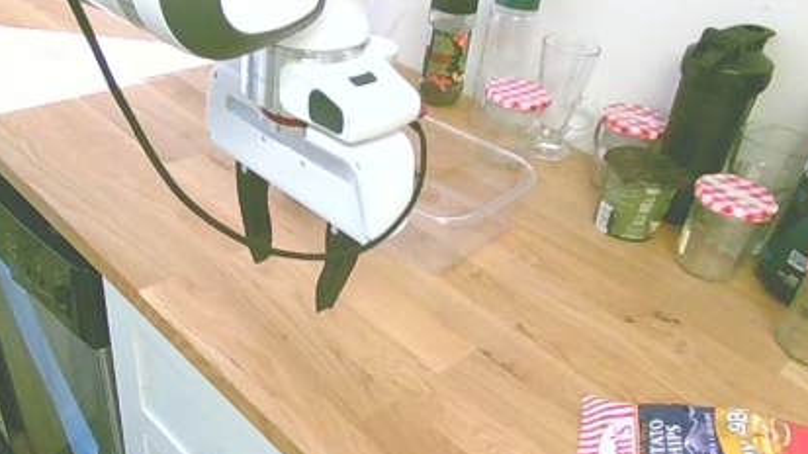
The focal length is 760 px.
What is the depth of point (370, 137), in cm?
49.3
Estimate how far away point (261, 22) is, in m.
0.416
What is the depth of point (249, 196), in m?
0.633
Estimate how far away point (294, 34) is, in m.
0.441
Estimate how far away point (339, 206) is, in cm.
54.1
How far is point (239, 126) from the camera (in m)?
0.593
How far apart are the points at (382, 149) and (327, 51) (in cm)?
7.2
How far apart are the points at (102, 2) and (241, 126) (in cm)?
16.0
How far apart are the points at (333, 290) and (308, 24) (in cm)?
22.8
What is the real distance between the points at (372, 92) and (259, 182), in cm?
16.0
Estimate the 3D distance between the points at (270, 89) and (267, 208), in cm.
15.1
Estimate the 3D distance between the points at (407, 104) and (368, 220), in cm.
8.1
